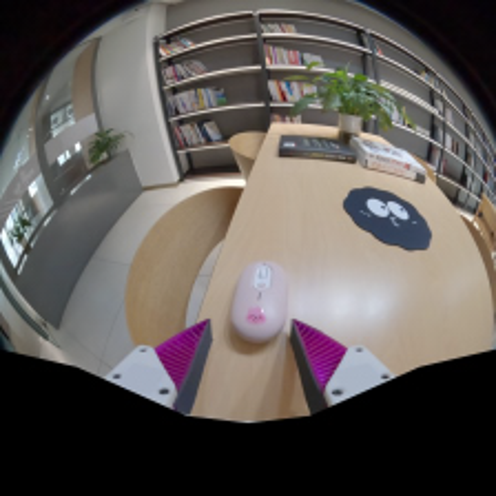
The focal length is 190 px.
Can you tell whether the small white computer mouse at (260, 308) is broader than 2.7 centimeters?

Yep

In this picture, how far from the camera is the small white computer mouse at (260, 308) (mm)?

Approximately 186 millimeters

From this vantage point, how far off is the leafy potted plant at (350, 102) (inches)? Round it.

Approximately 17 inches

